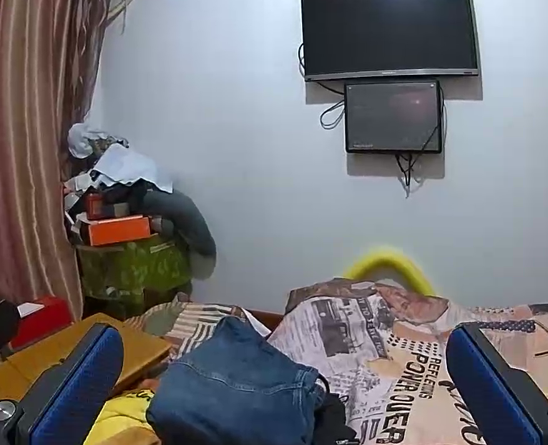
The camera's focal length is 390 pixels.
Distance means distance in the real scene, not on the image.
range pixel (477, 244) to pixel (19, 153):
2.1 metres
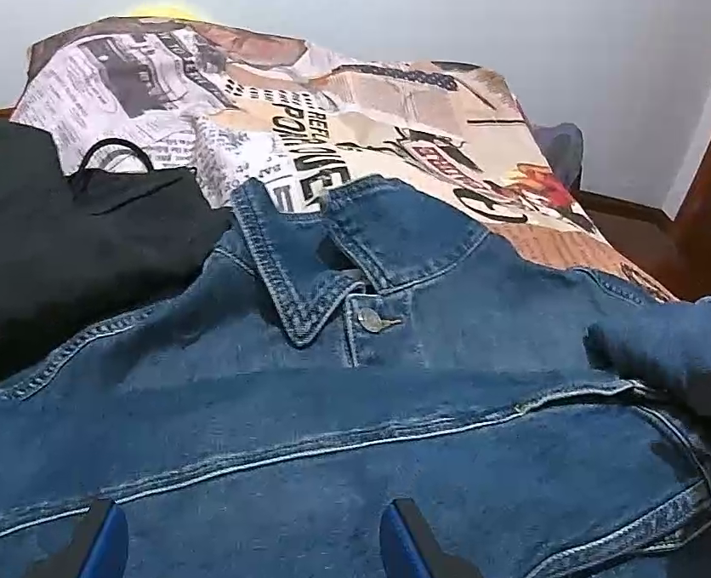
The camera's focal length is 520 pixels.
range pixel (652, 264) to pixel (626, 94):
0.6 metres
